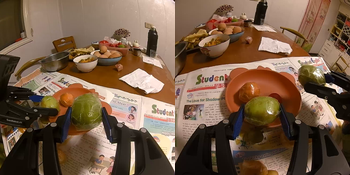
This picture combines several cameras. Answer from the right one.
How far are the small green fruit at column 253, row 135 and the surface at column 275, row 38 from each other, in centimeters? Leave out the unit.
50
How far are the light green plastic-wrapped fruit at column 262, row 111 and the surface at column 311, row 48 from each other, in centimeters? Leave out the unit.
270
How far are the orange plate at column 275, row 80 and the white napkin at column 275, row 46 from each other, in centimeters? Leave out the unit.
23
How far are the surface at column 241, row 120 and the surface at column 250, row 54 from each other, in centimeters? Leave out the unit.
24
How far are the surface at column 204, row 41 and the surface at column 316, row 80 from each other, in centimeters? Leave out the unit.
35
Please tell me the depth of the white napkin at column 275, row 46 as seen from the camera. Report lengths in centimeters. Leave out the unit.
35
